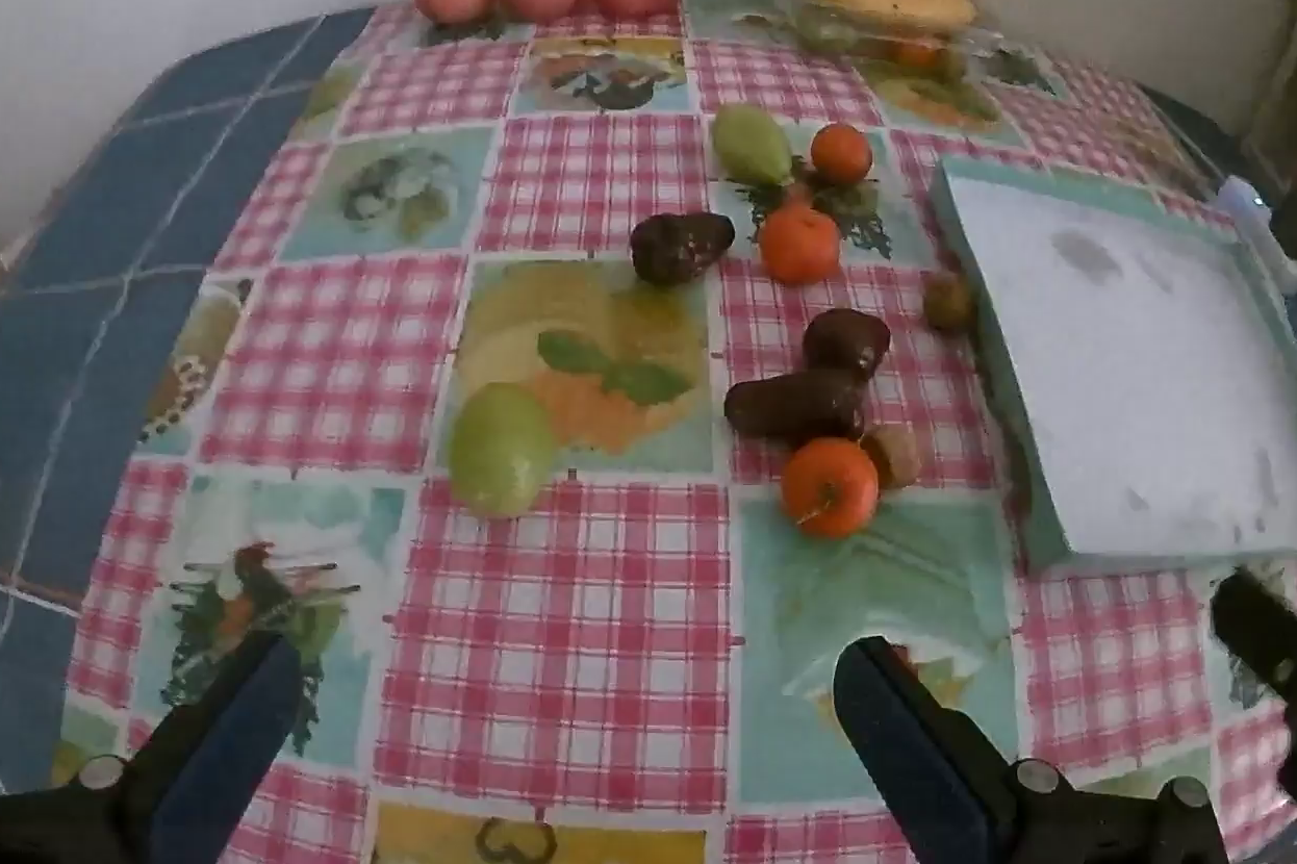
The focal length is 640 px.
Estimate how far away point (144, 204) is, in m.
0.399
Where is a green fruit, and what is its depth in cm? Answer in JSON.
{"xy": [502, 452], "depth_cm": 22.7}
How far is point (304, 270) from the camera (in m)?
0.331
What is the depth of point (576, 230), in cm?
32.1
